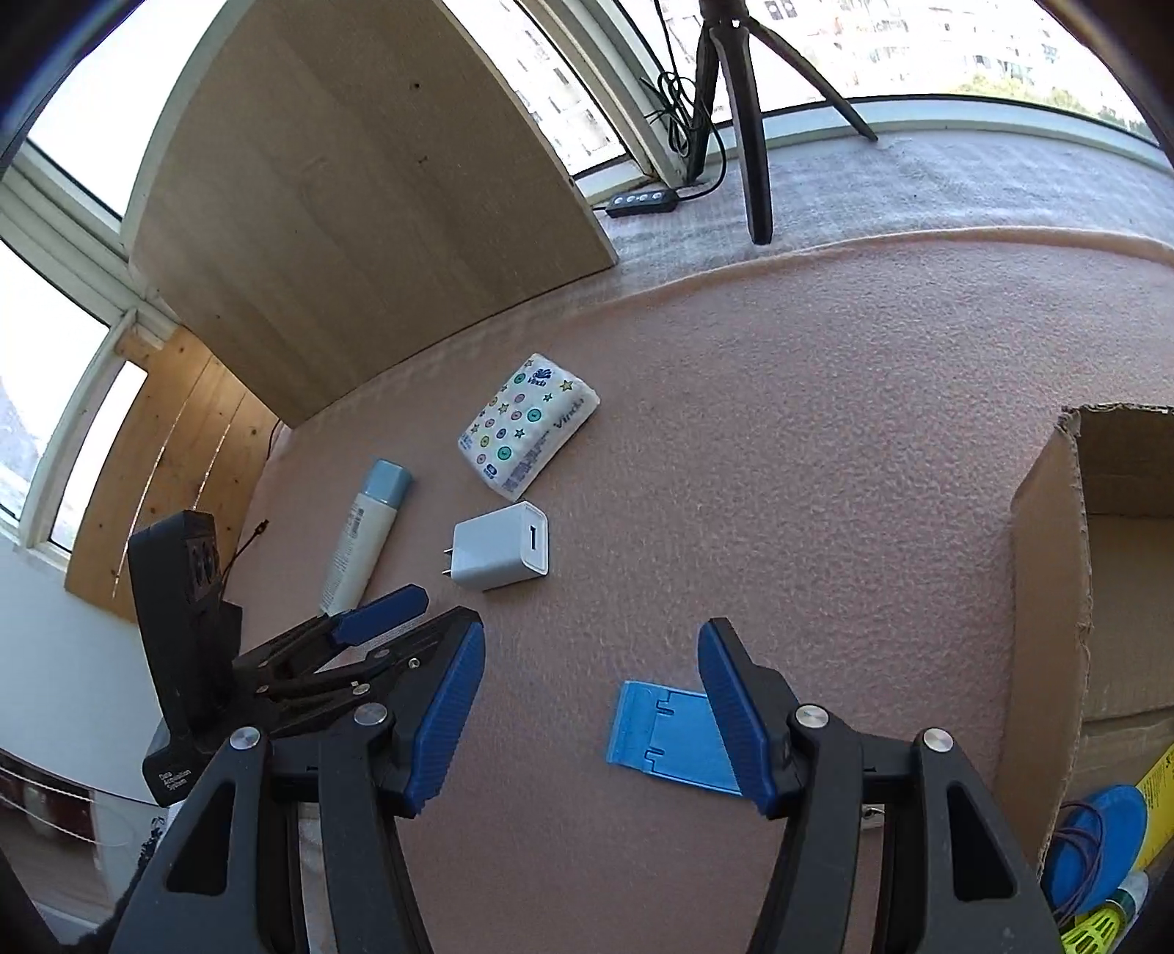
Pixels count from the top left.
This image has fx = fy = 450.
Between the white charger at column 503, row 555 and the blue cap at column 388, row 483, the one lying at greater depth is the blue cap.
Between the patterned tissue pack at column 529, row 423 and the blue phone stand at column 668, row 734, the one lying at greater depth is the patterned tissue pack.
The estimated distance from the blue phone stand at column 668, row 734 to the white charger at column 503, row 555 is 11.0 centimetres.
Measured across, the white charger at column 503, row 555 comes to 3.8 centimetres.
